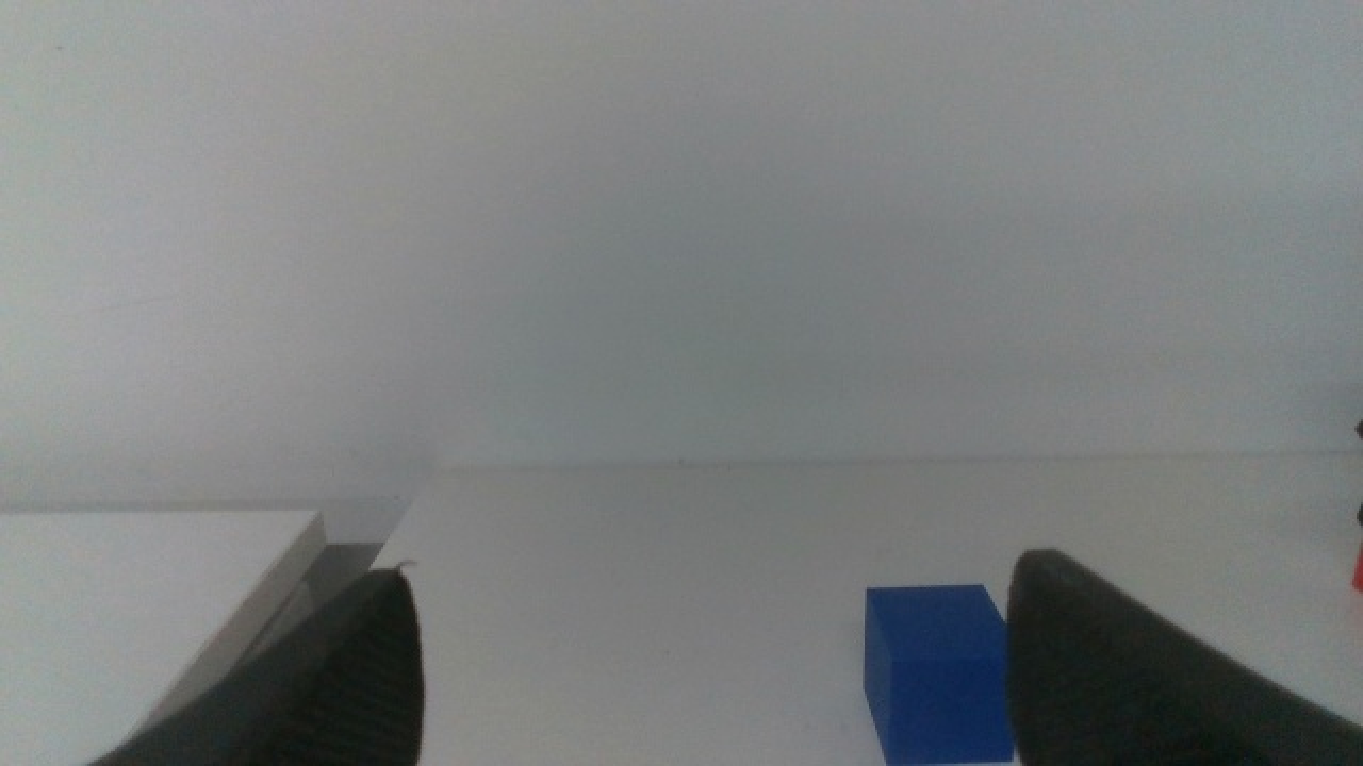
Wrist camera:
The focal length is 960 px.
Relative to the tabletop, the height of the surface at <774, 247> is 6 inches.
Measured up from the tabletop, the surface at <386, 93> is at 10 inches.
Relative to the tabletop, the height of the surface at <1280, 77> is 10 inches.
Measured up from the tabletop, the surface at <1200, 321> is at 4 inches.
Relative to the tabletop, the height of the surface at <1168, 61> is 10 inches.
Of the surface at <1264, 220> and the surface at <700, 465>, the surface at <1264, 220> is higher.
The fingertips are 8 inches off the tabletop.
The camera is 11 inches above the tabletop.
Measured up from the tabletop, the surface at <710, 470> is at 0 inches.
